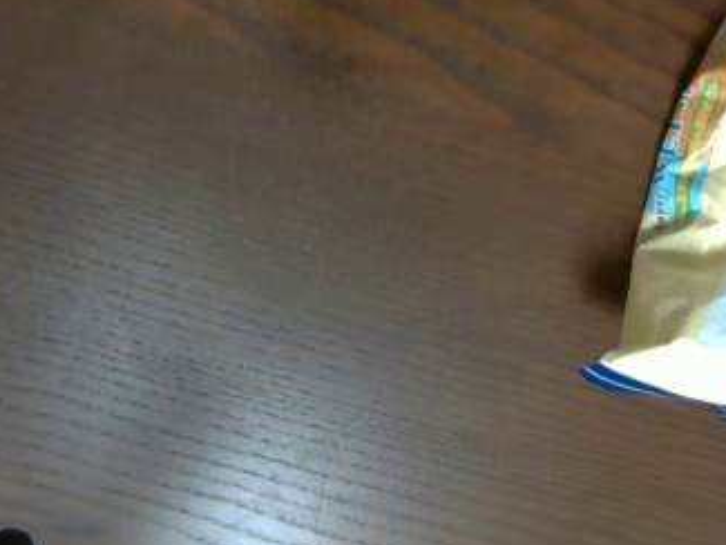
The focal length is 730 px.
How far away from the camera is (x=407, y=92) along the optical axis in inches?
9.50

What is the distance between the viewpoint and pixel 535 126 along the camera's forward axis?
0.807ft

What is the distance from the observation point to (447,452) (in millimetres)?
274

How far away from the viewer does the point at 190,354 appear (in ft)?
0.851

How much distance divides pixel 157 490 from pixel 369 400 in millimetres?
87

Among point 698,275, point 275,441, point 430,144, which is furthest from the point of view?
point 275,441

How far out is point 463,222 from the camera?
0.253 metres

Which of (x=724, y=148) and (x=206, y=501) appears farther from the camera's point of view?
(x=206, y=501)

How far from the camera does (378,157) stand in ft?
0.807

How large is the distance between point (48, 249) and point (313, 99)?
4.02 inches

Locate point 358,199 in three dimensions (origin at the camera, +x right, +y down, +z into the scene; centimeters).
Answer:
(-0.1, -2.4, 24.9)

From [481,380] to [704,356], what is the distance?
0.081m

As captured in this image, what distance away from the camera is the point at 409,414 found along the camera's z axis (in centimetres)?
26.9

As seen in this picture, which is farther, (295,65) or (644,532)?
(644,532)

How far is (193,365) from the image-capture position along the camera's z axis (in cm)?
26.0

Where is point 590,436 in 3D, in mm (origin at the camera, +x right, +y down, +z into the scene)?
(89, 64, 276)

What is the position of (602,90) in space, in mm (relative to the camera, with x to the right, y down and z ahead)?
(80, -61, 244)

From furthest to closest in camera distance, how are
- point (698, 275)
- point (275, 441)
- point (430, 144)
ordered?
point (275, 441) → point (430, 144) → point (698, 275)

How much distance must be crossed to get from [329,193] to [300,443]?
0.094 meters

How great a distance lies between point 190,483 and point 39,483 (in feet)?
0.182

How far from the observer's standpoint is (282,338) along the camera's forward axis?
26.0 cm

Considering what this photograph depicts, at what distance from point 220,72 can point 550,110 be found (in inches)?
4.29

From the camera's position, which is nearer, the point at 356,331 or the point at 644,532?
the point at 356,331
